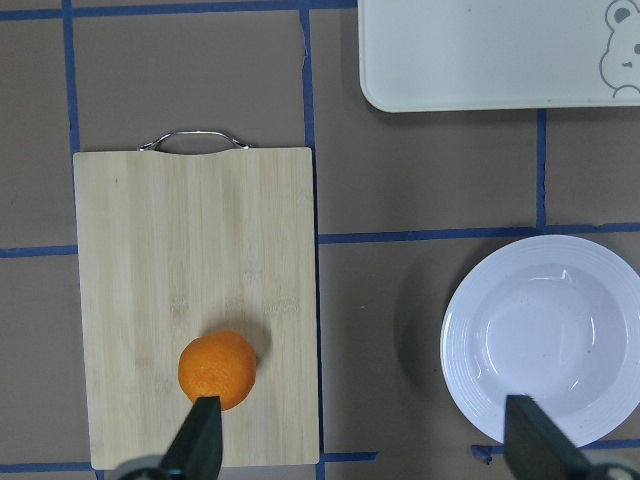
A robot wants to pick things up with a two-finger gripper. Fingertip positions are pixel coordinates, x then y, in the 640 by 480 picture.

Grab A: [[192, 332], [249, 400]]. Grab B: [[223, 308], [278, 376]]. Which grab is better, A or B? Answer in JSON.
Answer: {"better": "A", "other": "slips"}

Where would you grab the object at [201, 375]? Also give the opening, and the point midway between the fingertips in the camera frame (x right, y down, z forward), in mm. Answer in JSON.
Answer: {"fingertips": [[174, 354], [262, 382]], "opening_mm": 89, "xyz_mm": [-100, 122, 447]}

